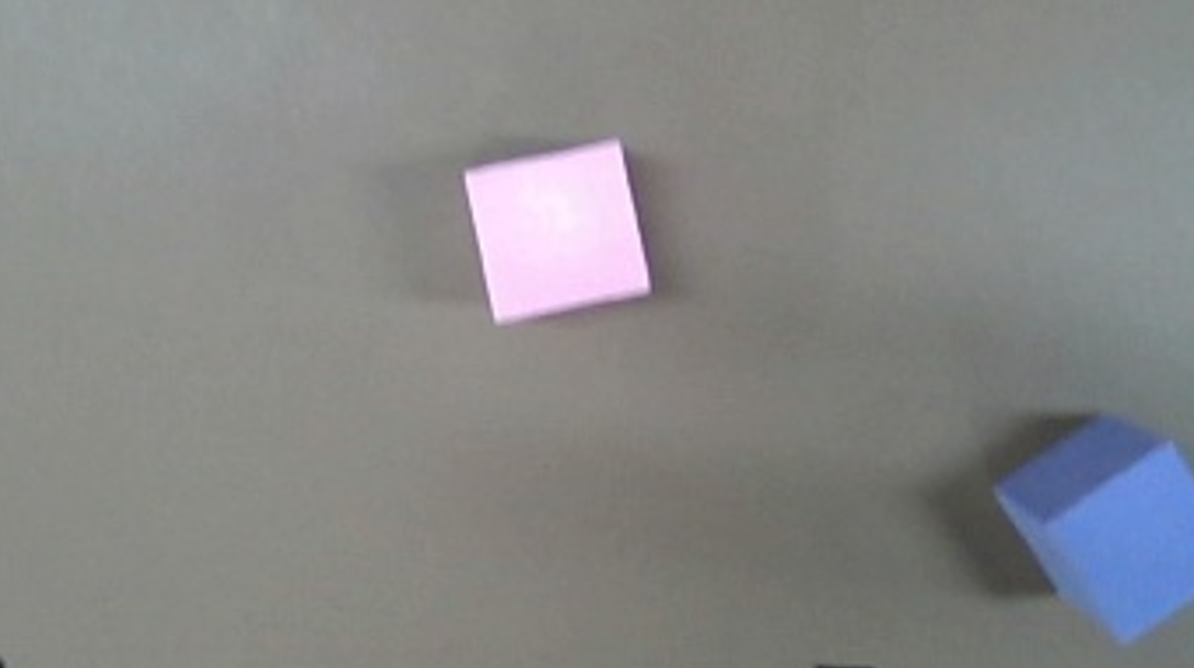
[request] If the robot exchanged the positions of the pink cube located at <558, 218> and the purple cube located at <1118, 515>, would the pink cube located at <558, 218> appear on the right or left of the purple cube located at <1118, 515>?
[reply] Right.
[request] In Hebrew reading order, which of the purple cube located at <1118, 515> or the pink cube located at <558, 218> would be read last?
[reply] The pink cube.
